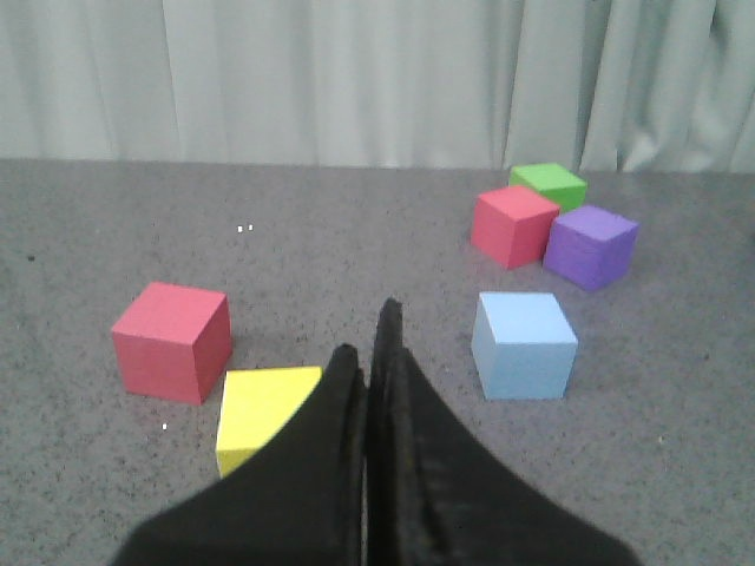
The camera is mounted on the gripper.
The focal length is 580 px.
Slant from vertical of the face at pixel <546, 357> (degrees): 1
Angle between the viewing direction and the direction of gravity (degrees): 55
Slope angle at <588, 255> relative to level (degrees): 88
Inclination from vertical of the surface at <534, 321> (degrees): 90
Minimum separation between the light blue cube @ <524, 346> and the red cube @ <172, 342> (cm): 19.1
